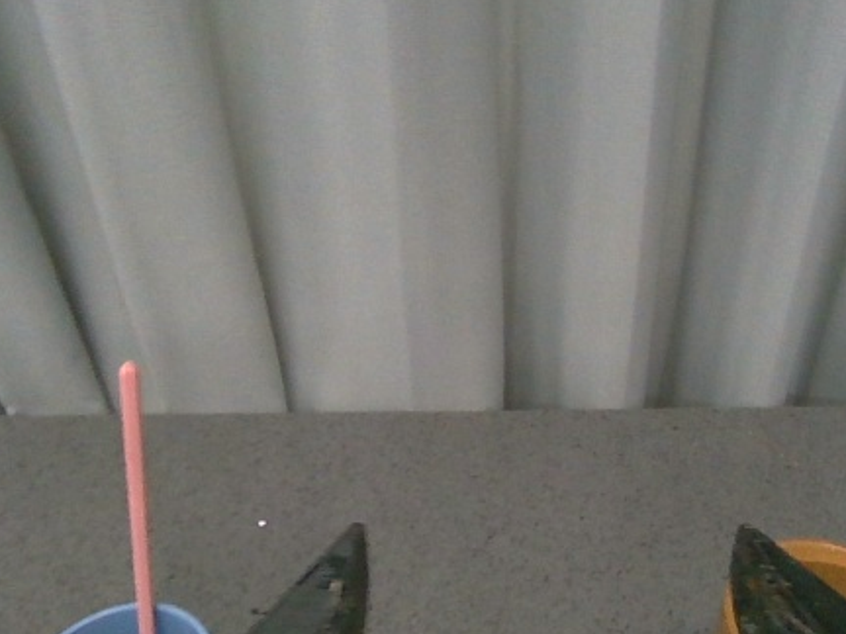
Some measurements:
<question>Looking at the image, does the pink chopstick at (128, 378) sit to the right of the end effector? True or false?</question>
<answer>False</answer>
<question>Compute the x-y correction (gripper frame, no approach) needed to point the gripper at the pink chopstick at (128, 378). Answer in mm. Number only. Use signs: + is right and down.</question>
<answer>[-136, 79]</answer>
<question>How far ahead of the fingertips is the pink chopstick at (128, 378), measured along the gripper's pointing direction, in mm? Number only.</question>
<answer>173</answer>
